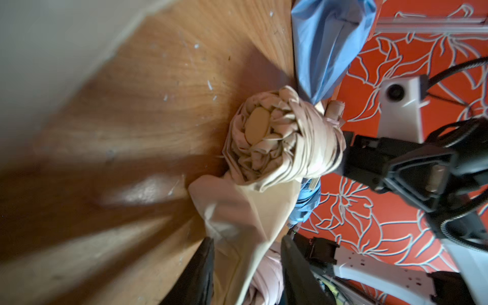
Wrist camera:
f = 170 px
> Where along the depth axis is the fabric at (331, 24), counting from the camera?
about 0.137 m
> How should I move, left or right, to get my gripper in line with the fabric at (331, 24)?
right
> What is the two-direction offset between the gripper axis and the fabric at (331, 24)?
right 0.068 m / up 0.108 m
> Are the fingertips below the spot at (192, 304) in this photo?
no
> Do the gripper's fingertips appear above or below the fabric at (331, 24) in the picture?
below
